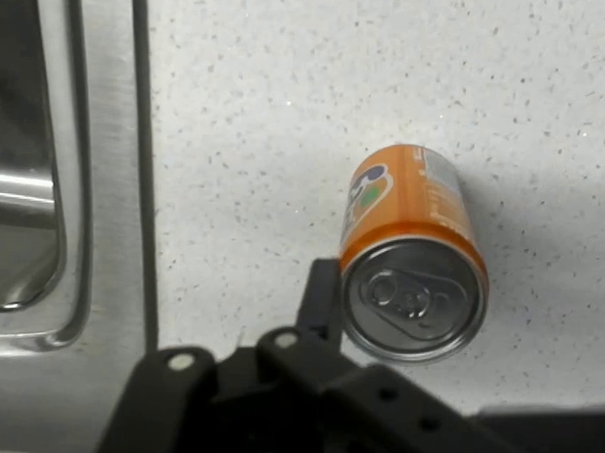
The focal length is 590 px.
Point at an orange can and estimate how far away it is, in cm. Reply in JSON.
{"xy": [410, 254], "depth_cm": 20.2}
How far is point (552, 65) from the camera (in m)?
0.278
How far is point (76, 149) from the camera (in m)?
0.296
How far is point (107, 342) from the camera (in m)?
0.339
